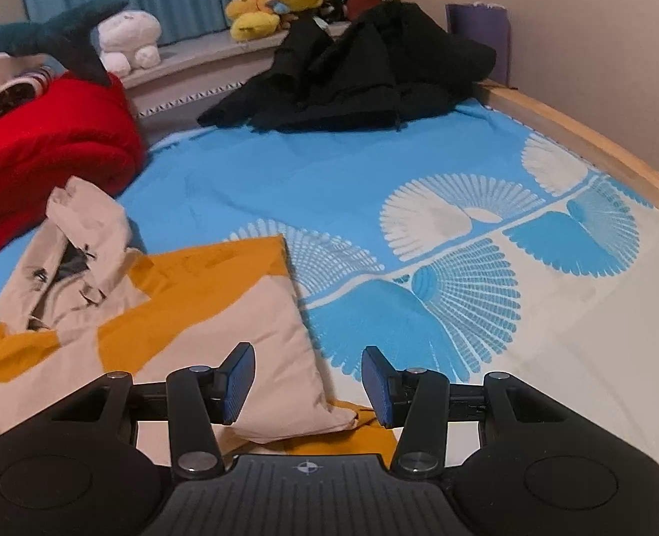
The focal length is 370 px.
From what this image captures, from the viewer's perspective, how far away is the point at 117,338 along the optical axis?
0.347 m

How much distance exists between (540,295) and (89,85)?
0.933 m

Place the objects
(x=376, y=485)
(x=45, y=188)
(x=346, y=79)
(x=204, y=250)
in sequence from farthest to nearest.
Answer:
(x=346, y=79) → (x=45, y=188) → (x=204, y=250) → (x=376, y=485)

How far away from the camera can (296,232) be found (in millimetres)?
509

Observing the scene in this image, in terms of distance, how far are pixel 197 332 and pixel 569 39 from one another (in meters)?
1.204

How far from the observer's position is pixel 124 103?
0.734 meters

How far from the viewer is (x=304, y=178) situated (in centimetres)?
61.3

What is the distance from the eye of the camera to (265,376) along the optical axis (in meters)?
0.286

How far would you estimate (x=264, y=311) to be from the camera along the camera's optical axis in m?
0.336

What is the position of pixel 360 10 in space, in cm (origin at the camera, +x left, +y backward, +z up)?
(-12.2, -110.2, 90.8)

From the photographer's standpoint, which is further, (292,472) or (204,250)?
(204,250)

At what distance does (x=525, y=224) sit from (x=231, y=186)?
0.474 meters

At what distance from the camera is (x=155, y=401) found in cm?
8.3

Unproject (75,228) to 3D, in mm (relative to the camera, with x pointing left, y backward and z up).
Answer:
(380, -469, 58)

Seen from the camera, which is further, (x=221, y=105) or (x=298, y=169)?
(x=221, y=105)

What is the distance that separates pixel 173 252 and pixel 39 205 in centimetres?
39.3

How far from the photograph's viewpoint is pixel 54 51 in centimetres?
56.8

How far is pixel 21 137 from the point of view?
18.75 inches

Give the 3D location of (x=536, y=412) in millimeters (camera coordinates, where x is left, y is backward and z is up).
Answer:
(-49, -74, -34)

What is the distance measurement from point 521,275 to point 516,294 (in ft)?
0.113

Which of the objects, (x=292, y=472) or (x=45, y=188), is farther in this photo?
(x=45, y=188)

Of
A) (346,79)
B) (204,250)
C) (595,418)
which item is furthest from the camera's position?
(346,79)
